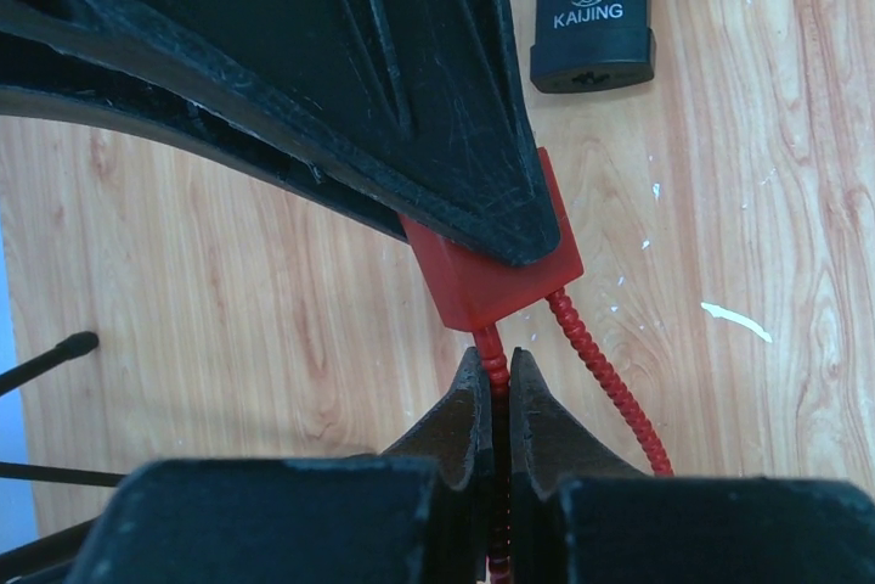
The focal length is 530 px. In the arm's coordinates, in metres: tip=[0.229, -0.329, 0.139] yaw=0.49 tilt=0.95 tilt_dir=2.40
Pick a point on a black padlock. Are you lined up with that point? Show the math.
Black padlock: at (590, 41)
Spot straight below the gripper: (611, 329)
Offset right in the image ≈ -0.003 m
Offset up in the image ≈ 0.130 m
Image right, in the arm's axes = (cos(yaw), sin(yaw)) = (cos(0.49), sin(0.49)) = (0.882, 0.471)
Image up, in the arm's axes = (-sin(yaw), cos(yaw)) = (-0.471, 0.882)
Move = offset right × image right + offset up × image up = -0.003 × (0.882, 0.471) + 0.130 × (-0.471, 0.882) = (-0.064, 0.113) m
Target = tip + move = (0.229, -0.329) + (-0.064, 0.113) = (0.165, -0.216) m
Distance to move = √((-0.064)² + 0.113²) = 0.130 m
Lined up (within 0.02 m)? 0.130 ≥ 0.02, so no
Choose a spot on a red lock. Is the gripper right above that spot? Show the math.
Red lock: at (496, 274)
Spot straight below the gripper: (611, 329)
Offset right in the image ≈ 0.017 m (measured in the arm's xy plane; from this camera angle, the point appears left of the landing spot)
Offset up in the image ≈ 0.023 m
Image right, in the arm's axes = (cos(yaw), sin(yaw)) = (cos(0.49), sin(0.49)) = (0.882, 0.471)
Image up, in the arm's axes = (-sin(yaw), cos(yaw)) = (-0.471, 0.882)
Move = offset right × image right + offset up × image up = 0.017 × (0.882, 0.471) + 0.023 × (-0.471, 0.882) = (0.004, 0.028) m
Target = tip + move = (0.229, -0.329) + (0.004, 0.028) = (0.233, -0.301) m
Distance to move = √(0.004² + 0.028²) = 0.028 m
Lined up (within 0.02 m)? 0.028 ≥ 0.02, so no
